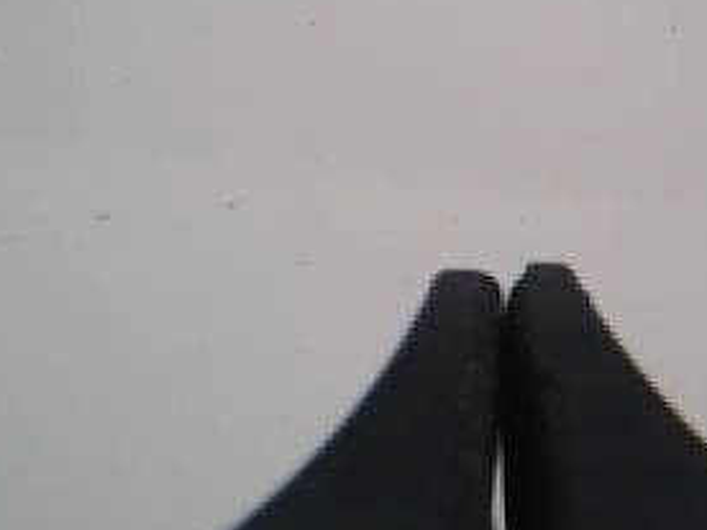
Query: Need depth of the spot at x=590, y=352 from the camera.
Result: 9.9cm
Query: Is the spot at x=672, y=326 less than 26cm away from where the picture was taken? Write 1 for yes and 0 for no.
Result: 0
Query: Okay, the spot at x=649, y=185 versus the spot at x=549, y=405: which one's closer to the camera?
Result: the spot at x=549, y=405
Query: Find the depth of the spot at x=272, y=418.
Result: 37.4cm
